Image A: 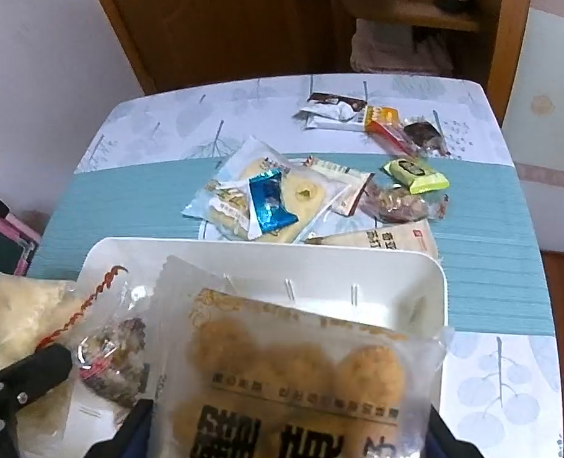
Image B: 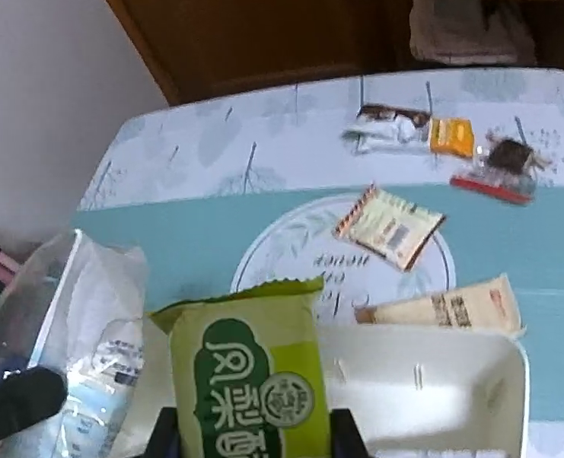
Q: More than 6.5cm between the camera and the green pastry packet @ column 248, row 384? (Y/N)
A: Y
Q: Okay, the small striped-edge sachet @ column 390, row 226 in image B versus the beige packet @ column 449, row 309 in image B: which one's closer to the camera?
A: beige packet
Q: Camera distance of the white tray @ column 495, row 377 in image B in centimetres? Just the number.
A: 27.3
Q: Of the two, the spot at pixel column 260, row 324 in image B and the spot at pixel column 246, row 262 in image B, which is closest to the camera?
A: spot at pixel column 260, row 324 in image B
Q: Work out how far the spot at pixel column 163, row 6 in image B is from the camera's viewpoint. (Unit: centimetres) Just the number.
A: 138.1
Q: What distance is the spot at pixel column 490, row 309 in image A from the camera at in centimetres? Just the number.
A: 32.0
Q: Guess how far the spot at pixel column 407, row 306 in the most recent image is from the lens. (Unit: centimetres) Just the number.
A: 35.7
